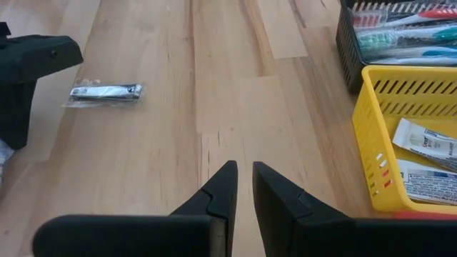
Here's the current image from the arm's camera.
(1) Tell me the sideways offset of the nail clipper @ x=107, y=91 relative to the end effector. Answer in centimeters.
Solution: Just about 13.5cm to the left.
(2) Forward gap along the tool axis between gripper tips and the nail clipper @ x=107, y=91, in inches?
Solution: Around 5.6in forward.
